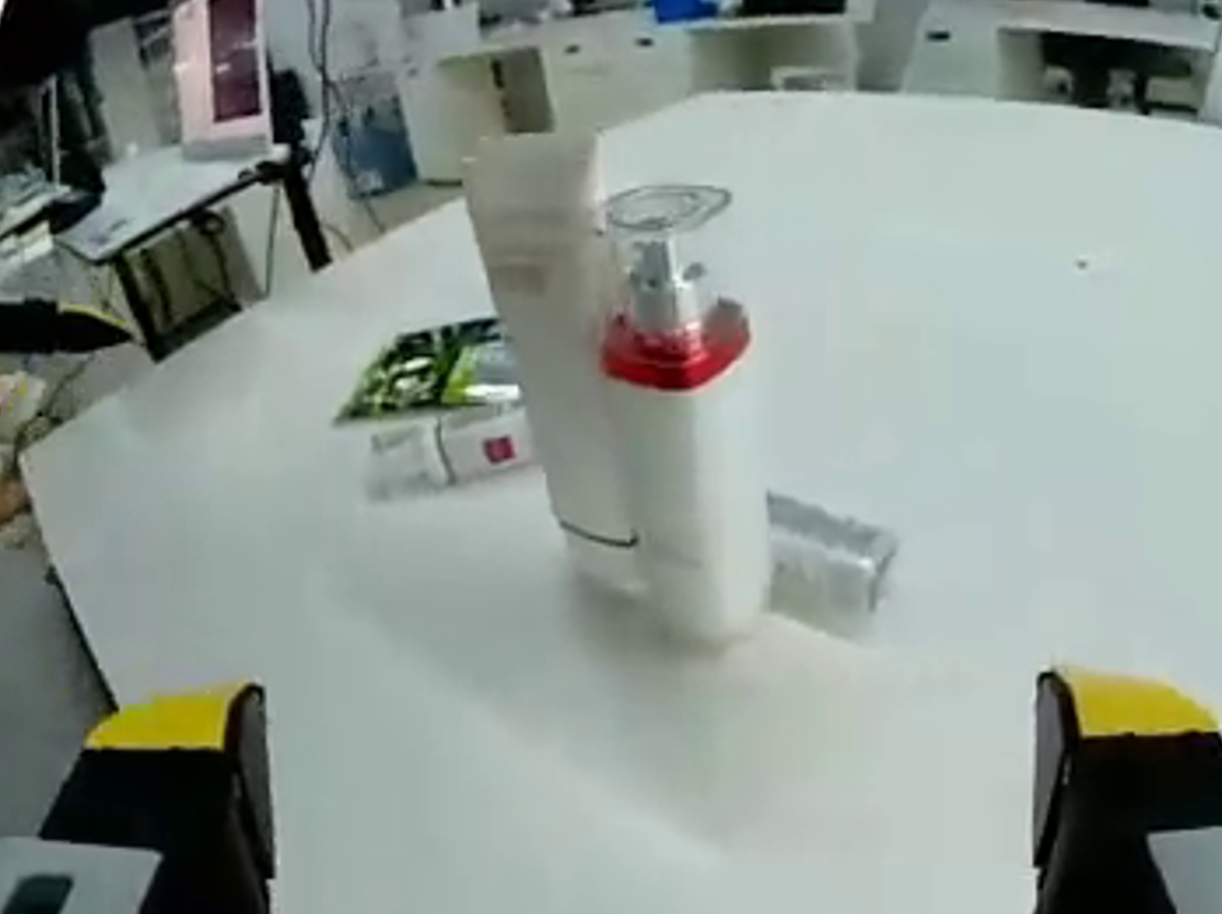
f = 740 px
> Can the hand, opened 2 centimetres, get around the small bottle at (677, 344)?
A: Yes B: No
B: No
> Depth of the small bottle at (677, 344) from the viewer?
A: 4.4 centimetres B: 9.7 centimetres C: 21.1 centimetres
C: 21.1 centimetres
